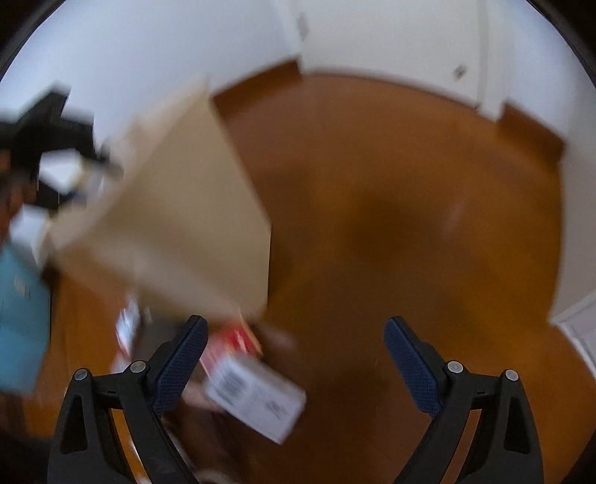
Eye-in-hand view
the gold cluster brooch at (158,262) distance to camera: Gold cluster brooch not found
